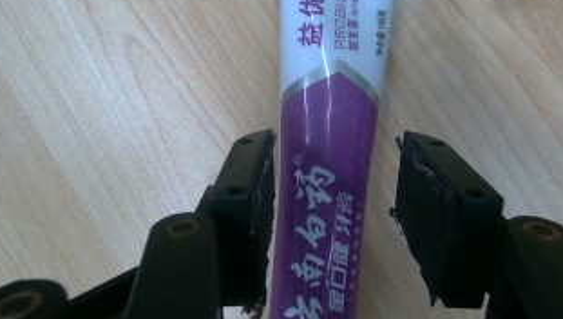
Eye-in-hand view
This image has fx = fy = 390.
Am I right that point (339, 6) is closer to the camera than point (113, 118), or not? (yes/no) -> Yes
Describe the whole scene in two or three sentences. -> The camera looks down at a light wood-grain surface with a purple and white tube lying on it, running from the top edge of the picture to the bottom. Black gripper fingers come in from the lower left and lower right, one on each side of the tube, with gaps between them and it. Nothing else is resting on the visible part of the surface.
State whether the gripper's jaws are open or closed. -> The jaws are open.
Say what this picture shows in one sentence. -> A purple and white toothpaste tube with Chinese writing lies on a wood-grain surface between the two black jaws of a gripper.
